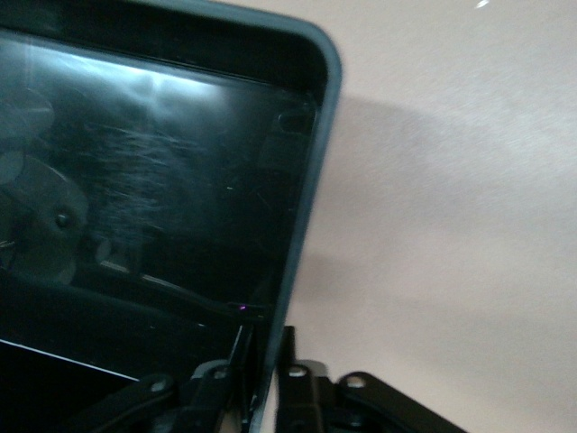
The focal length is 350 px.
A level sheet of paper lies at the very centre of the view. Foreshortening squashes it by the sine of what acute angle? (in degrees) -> 73
